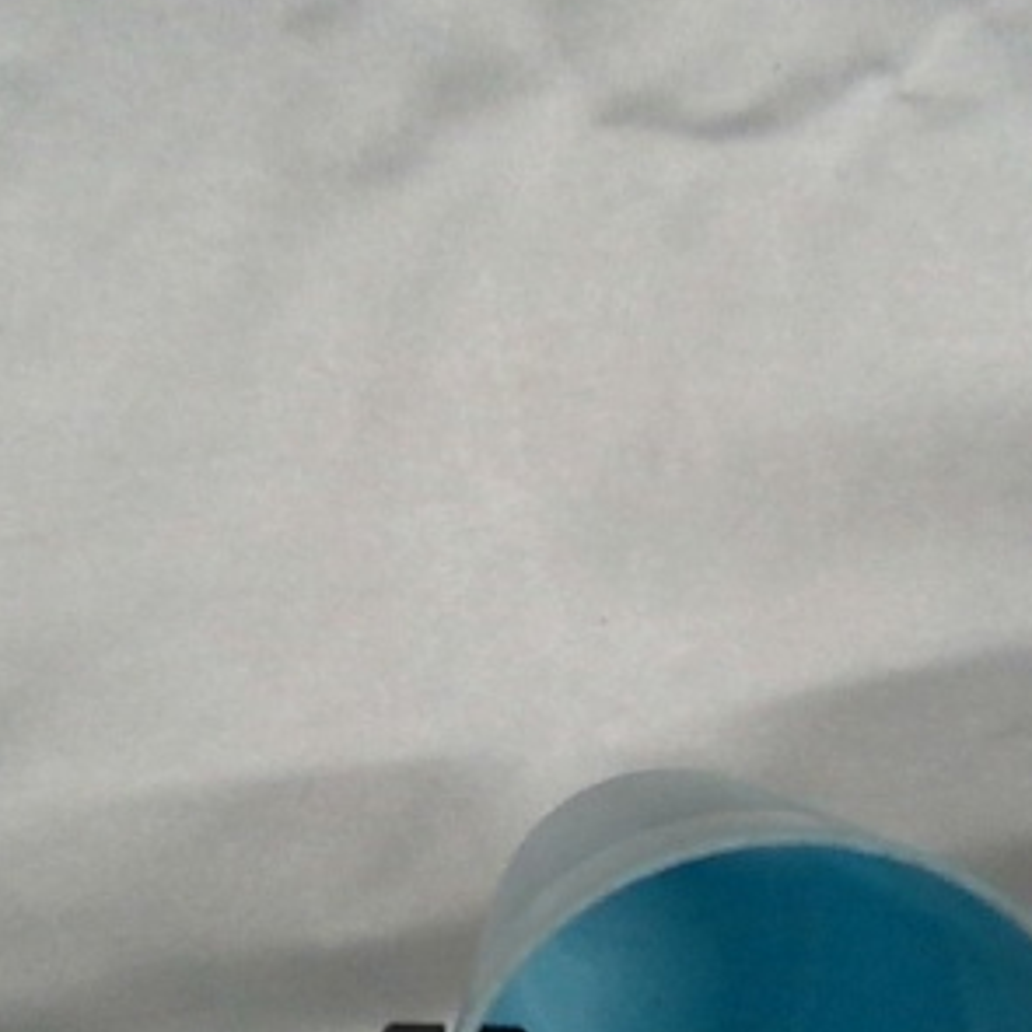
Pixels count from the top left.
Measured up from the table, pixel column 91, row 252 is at 0.0 inches.
